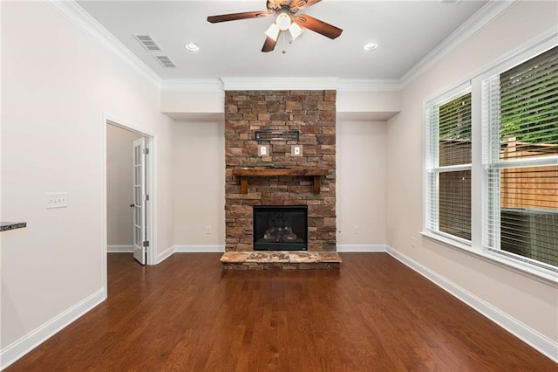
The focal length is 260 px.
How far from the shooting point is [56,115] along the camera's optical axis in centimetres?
223

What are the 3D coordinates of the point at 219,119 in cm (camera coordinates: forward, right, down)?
(463, -107, -120)

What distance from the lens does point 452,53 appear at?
2973 mm

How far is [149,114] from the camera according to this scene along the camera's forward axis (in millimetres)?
3869

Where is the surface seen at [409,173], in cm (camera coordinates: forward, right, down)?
(397, 201, -19)

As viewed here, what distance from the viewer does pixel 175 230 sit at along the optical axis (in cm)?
479

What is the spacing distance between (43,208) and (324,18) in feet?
10.1

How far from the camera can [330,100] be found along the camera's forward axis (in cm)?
420

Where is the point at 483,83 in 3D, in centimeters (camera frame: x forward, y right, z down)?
(253, 201, -101)

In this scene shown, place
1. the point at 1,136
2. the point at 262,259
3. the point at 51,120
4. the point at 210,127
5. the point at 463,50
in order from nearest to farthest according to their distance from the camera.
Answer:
1. the point at 1,136
2. the point at 51,120
3. the point at 463,50
4. the point at 262,259
5. the point at 210,127

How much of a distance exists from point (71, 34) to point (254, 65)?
205 centimetres

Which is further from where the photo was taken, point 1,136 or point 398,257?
point 398,257

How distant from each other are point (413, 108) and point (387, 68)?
2.32ft

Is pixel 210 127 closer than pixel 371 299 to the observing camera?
No

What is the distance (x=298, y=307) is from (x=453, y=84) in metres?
3.01

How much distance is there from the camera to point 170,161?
4.61 metres

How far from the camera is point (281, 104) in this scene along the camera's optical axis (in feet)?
13.8

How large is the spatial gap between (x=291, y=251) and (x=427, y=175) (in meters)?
2.29

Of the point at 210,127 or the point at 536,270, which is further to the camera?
the point at 210,127

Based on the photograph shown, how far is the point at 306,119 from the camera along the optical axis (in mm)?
4207

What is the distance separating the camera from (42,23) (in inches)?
83.1

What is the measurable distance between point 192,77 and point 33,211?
2.86m

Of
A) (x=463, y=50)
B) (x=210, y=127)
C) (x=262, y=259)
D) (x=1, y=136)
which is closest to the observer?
(x=1, y=136)
